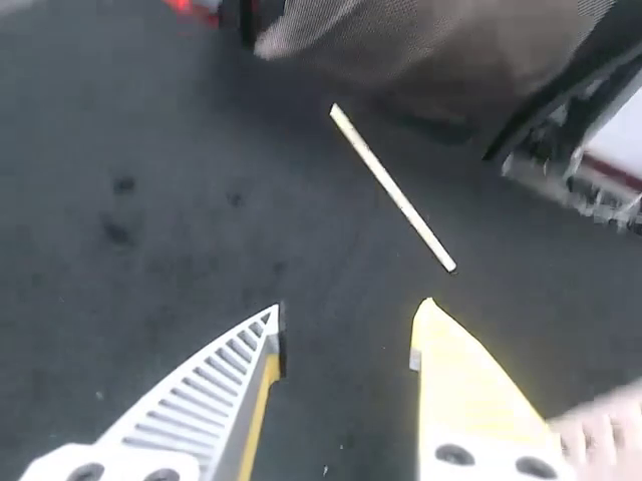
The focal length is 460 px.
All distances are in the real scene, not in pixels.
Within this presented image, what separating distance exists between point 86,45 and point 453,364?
0.349 meters

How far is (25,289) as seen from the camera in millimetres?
238

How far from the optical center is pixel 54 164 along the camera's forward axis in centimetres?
27.9

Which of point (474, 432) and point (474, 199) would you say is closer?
point (474, 432)

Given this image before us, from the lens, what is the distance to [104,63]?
0.332 metres

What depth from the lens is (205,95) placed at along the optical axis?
34.1 cm

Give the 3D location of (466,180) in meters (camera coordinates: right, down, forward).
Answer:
(0.124, -0.043, 0.362)

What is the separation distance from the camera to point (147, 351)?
23.5cm

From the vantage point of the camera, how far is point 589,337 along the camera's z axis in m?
0.302

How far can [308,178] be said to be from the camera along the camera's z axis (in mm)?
322

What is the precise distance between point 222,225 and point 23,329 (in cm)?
11.7

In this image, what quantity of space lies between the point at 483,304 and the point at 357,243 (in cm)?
9.1

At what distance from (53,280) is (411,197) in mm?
236

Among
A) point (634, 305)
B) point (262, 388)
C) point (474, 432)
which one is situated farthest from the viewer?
point (634, 305)

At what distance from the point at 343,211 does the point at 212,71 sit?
0.156m

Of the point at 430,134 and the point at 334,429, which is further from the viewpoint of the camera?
the point at 430,134

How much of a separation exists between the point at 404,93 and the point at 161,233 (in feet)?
0.855

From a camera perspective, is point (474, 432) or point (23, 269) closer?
point (474, 432)

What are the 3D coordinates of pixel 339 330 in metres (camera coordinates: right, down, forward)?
(0.017, 0.056, 0.266)

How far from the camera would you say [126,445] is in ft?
0.254

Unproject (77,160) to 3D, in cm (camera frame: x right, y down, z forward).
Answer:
(-14.4, -4.6, 28.4)

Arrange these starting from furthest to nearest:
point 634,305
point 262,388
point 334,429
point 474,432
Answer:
point 634,305, point 334,429, point 262,388, point 474,432

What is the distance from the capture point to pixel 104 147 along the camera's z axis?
0.294 m
